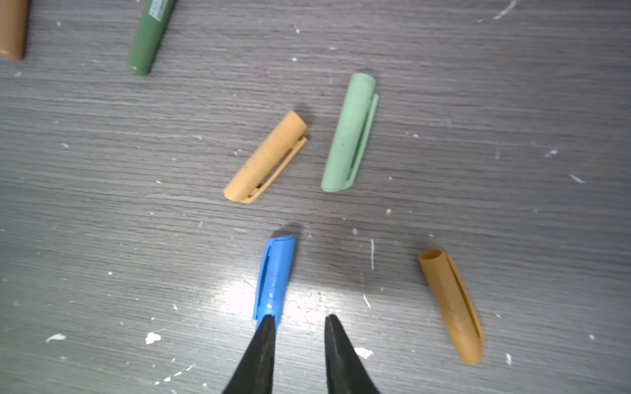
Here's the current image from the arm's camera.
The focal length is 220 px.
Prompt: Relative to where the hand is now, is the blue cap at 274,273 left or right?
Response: left

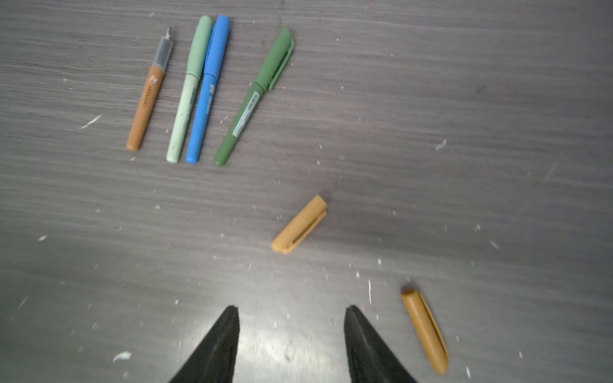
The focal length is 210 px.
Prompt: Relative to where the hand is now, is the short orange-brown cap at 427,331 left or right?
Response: right

